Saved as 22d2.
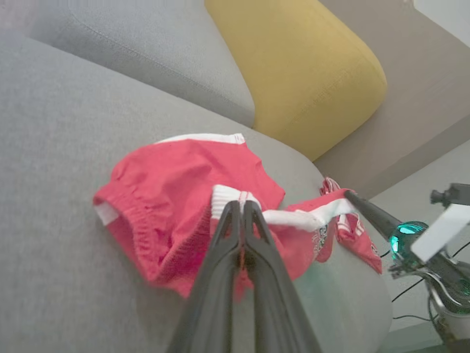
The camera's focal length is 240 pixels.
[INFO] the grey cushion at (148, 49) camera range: 535 millimetres
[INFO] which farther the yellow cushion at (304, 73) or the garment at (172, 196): The yellow cushion
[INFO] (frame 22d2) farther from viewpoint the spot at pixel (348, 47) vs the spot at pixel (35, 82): The spot at pixel (348, 47)
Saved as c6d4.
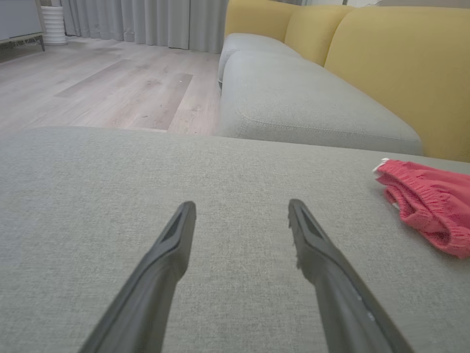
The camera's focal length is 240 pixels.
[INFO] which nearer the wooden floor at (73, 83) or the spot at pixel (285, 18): The wooden floor at (73, 83)
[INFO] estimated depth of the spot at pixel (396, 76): 857 millimetres
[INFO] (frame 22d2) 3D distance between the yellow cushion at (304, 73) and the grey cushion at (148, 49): 454 millimetres
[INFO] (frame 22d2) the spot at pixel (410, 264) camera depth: 240 millimetres
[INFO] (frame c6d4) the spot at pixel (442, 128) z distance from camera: 647 millimetres
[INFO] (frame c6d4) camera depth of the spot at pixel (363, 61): 1082 millimetres
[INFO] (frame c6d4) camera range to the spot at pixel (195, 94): 1796 millimetres
